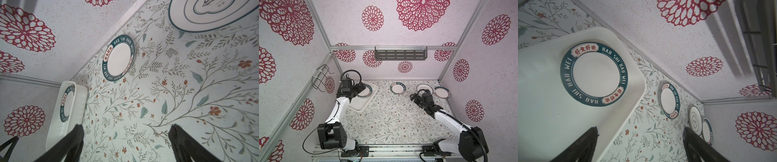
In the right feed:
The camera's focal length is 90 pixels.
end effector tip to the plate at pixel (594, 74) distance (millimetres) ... 232
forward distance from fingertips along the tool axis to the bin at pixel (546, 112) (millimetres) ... 97
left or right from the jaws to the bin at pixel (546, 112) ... left
